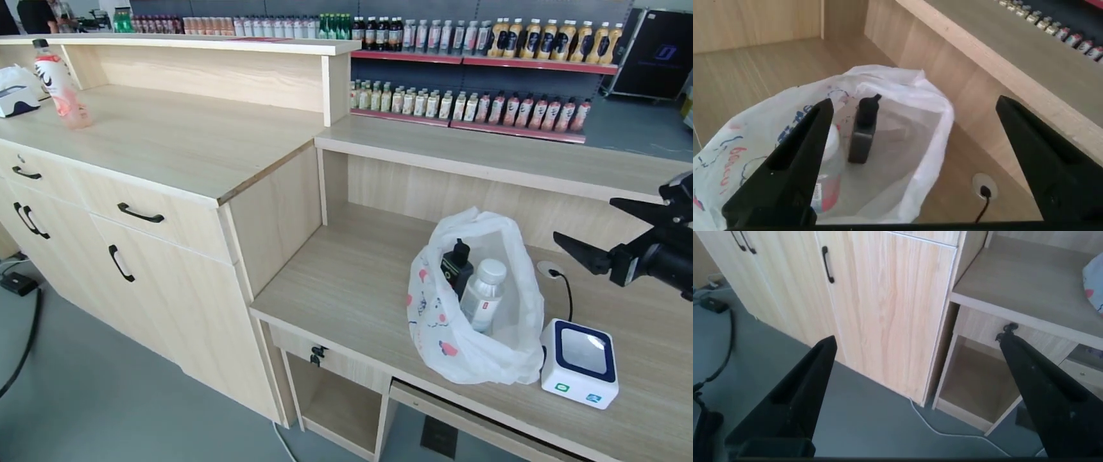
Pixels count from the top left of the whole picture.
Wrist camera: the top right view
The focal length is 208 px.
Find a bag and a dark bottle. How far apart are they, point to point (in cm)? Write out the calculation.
Bag: at (917, 102), depth ≈ 33.4 cm
Dark bottle: at (863, 131), depth ≈ 32.2 cm
Gap in the image plane ≈ 9.7 cm
Depth gap = 33.4 - 32.2 = 1.2 cm
Distance = √(gap in the image plane² + depth gap²) = √(9.7² + 1.2²) = 9.8 cm
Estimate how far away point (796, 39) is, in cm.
56.1
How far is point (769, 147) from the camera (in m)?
0.223
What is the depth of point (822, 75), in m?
0.501
